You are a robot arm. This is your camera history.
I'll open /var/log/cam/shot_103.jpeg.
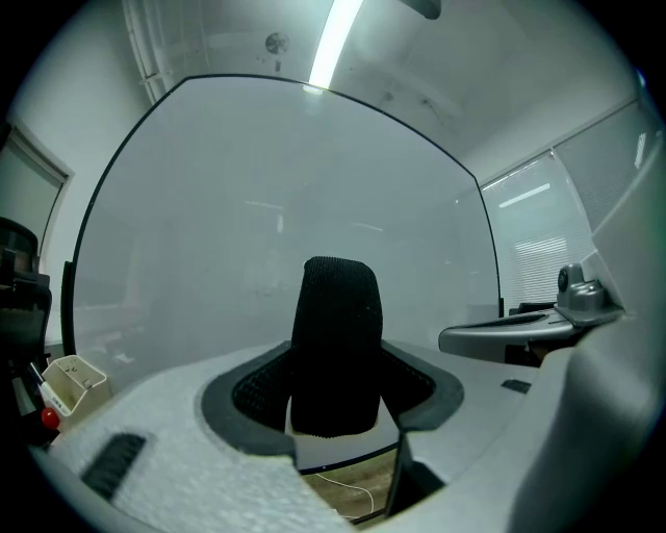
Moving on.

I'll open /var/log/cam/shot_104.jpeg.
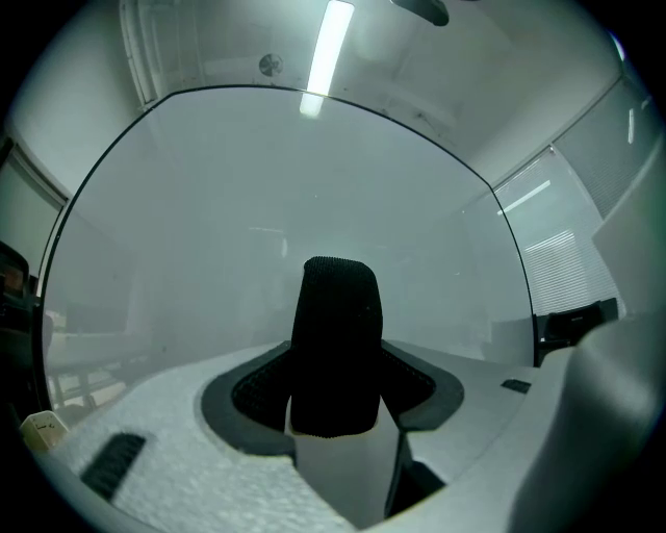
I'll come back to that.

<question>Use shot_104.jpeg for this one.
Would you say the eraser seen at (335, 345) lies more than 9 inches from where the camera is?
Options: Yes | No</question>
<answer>No</answer>
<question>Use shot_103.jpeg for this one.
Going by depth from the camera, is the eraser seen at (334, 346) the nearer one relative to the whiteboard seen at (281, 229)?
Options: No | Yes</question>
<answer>Yes</answer>
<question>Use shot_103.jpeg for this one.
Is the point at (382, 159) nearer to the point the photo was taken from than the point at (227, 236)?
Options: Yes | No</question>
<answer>No</answer>
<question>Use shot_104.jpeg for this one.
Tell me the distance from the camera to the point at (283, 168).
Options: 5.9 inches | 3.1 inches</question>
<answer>5.9 inches</answer>
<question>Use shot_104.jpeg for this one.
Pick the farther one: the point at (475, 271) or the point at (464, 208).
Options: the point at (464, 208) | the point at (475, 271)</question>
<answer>the point at (464, 208)</answer>
